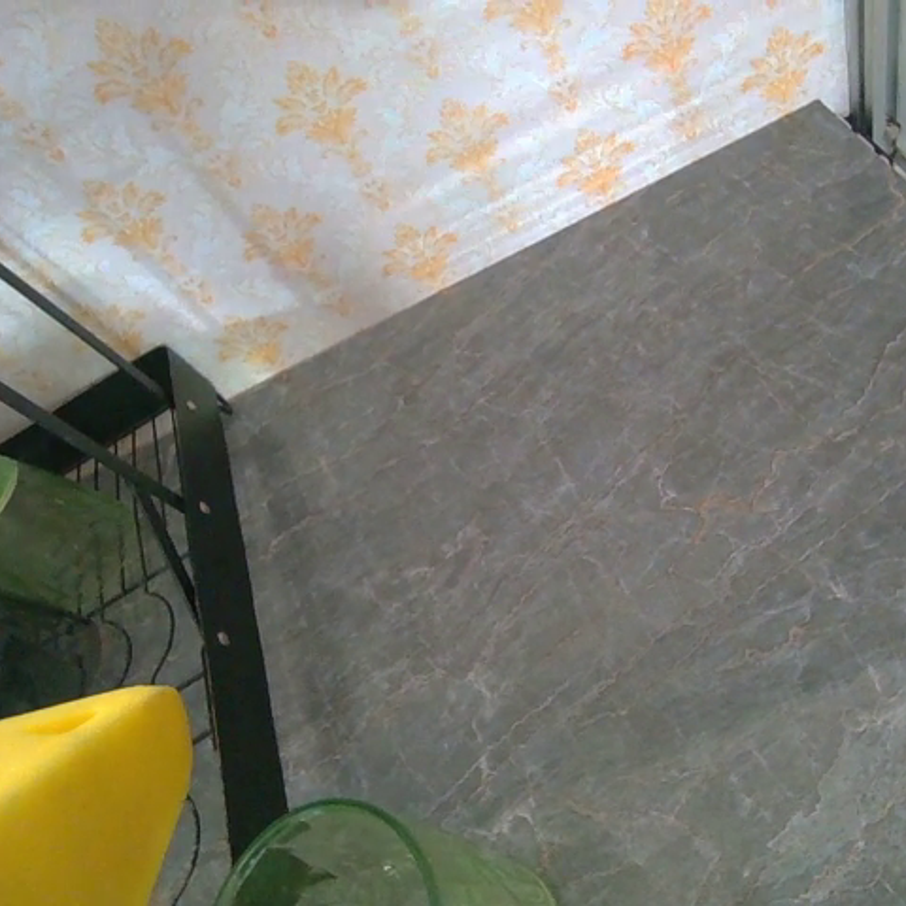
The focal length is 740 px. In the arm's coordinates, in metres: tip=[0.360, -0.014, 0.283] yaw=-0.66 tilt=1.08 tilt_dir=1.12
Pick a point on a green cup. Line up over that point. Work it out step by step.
Green cup: at (340, 850)
Going straight down, the gripper lands at: (791, 872)
Error right in the picture ≈ -0.127 m
Error up in the picture ≈ 0.001 m
Picture right, in the arm's axes = (cos(yaw), sin(yaw)) = (cos(-0.66), sin(-0.66)) = (0.790, -0.613)
Picture up, in the arm's axes = (-sin(yaw), cos(yaw)) = (0.613, 0.790)
Move = error right × picture right + error up × picture up = -0.127 × (0.790, -0.613) + 0.001 × (0.613, 0.790) = (-0.100, 0.079) m
Goal = tip + move = (0.360, -0.014) + (-0.100, 0.079) = (0.260, 0.065) m
Length of the move = √((-0.100)² + 0.079²) = 0.127 m
Lined up to begin with (within 0.02 m)? 0.127 ≥ 0.02, so no
